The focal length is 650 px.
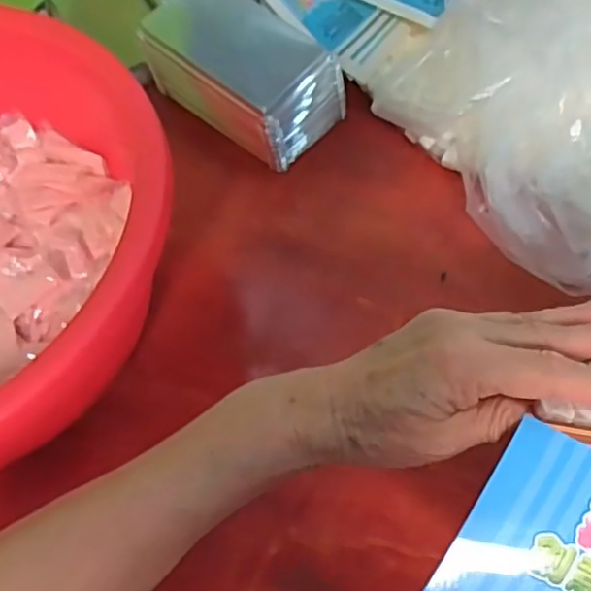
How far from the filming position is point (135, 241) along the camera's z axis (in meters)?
0.354

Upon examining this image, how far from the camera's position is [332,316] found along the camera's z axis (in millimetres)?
463

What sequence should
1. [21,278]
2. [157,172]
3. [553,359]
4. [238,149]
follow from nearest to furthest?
1. [553,359]
2. [157,172]
3. [21,278]
4. [238,149]

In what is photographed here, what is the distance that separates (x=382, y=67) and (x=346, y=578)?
381mm

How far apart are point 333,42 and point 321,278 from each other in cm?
19.9

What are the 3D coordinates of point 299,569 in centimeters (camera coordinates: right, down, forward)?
(0.3, 16.3, 37.4)

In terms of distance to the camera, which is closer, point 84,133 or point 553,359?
point 553,359

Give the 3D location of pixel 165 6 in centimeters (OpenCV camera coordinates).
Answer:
(-9.3, -21.8, 54.7)

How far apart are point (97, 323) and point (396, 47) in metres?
0.326

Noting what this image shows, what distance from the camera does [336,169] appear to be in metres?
0.523

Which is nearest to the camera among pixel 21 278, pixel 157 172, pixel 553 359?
pixel 553 359

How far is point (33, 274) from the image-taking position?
462mm

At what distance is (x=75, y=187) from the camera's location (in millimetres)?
487

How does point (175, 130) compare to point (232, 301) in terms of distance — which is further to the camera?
point (175, 130)

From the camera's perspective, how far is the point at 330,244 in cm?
48.8

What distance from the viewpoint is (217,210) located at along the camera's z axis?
51.2cm

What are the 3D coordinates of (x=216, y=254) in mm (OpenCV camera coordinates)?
(-53, -27, 493)

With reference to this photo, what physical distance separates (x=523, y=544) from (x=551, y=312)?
0.109 m

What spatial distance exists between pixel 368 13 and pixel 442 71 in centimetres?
10.8

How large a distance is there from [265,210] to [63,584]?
31.8cm

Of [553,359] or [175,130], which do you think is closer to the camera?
[553,359]

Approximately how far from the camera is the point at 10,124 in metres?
0.506

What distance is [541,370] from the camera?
24.5 centimetres
